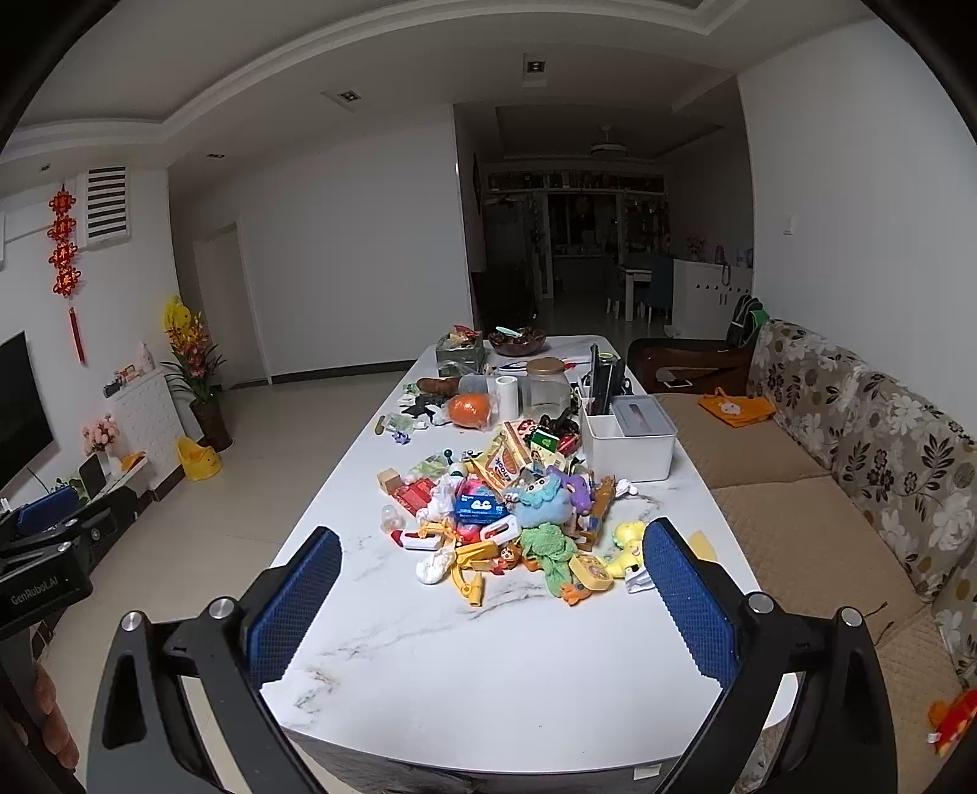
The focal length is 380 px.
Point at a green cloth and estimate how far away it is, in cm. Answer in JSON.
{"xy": [544, 541], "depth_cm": 50.2}
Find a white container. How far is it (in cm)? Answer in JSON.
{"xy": [639, 458], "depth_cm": 66.0}
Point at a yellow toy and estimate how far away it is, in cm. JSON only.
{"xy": [629, 533], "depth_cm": 52.2}
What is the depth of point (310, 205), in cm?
290.8
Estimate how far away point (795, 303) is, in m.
1.499
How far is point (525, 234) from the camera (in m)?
5.092
